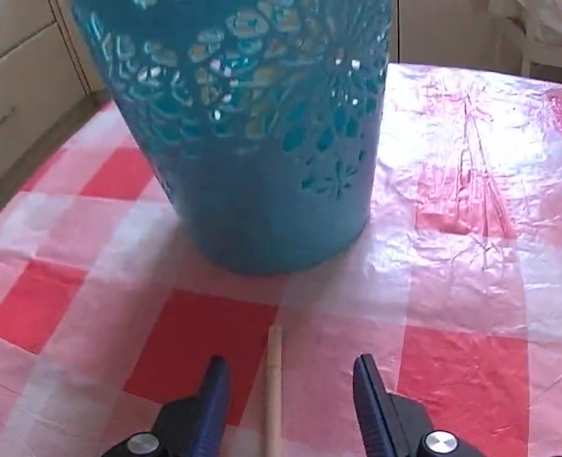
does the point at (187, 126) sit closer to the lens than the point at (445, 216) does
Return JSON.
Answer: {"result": true}
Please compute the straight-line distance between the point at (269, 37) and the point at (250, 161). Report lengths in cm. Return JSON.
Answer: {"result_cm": 4.6}
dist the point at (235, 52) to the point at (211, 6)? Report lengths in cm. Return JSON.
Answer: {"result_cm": 1.6}
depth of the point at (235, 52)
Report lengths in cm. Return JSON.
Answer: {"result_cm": 10.9}
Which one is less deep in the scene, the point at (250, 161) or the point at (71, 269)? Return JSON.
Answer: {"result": "point at (250, 161)"}
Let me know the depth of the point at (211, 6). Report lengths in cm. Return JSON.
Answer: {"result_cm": 9.7}
